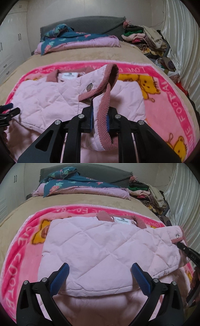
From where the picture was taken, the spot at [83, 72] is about 0.349 m away.
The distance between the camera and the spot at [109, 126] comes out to 0.066 m.
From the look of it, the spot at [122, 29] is 1.413 m from the camera.
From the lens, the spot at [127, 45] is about 1.094 m away.
